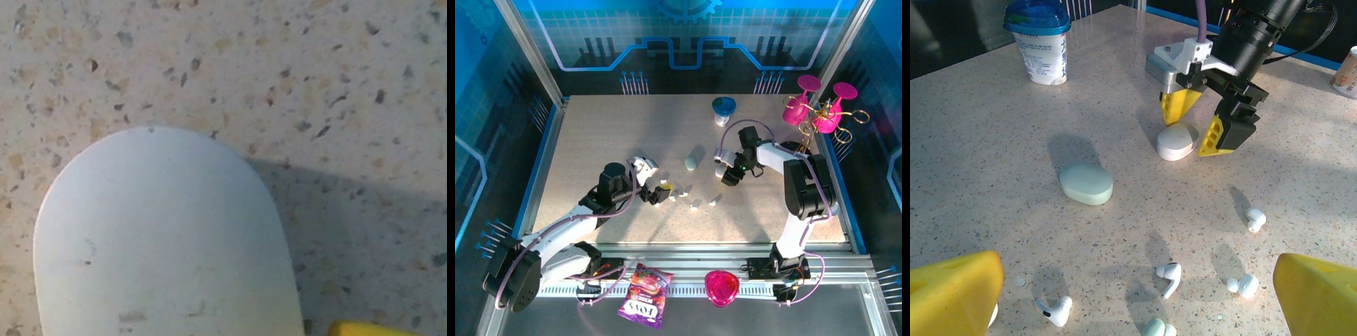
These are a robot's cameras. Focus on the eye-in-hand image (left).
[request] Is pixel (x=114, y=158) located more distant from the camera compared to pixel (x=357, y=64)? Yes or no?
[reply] no
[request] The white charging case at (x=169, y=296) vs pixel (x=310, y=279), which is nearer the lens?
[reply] the white charging case at (x=169, y=296)
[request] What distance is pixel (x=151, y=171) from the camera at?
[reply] around 8.4cm
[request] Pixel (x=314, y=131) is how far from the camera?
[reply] around 11.3cm
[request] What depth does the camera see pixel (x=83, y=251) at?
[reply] around 8.2cm
